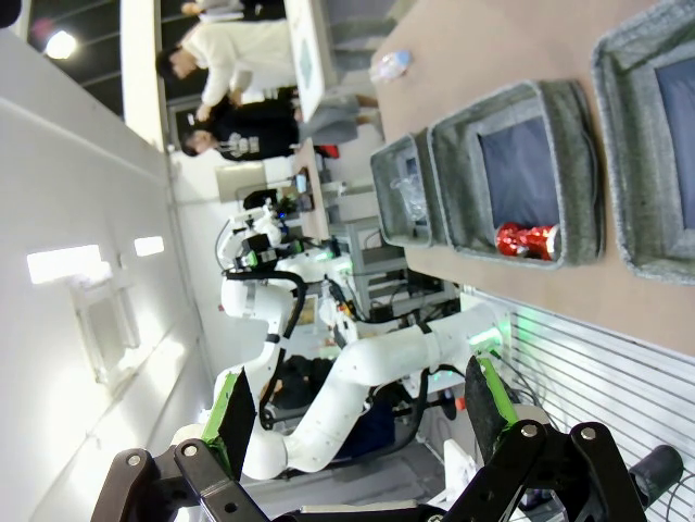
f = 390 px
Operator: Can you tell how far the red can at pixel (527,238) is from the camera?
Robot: about 0.49 m
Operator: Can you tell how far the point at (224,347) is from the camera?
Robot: about 6.10 m
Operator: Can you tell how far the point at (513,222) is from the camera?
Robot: about 0.54 m
